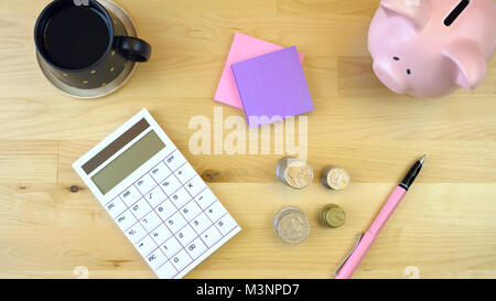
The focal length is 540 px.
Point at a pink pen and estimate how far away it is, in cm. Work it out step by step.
Location: (377, 224)
Edges: (340, 278), (424, 156)
Apparent span = √((424 - 340)² + (278 - 156)²) = 148 px
Real span ≈ 15.3 cm
Distance = focal length × real span / apparent span = 540 × 15.3 / 148 = 55.8 cm
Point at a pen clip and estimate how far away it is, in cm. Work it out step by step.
Location: (349, 254)
Edges: (335, 273), (362, 234)
Apparent span = √((362 - 335)² + (273 - 234)²) = 47 px
Real span ≈ 5.0 cm
Distance = focal length × real span / apparent span = 540 × 5.0 / 47 = 57.4 cm
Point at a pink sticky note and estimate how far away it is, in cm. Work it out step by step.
Location: (239, 55)
Edges: (218, 100), (258, 39)
Apparent span = √((258 - 218)² + (100 - 39)²) = 73 px
Real span ≈ 7.5 cm
Distance = focal length × real span / apparent span = 540 × 7.5 / 73 = 55.5 cm
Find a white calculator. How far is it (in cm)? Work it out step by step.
Location: (157, 197)
Edges: (106, 138), (205, 257)
Apparent span = √((205 - 106)² + (257 - 138)²) = 155 px
Real span ≈ 15.6 cm
Distance = focal length × real span / apparent span = 540 × 15.6 / 155 = 54.3 cm
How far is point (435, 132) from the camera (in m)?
0.565
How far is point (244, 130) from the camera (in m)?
0.557
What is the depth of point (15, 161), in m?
0.545
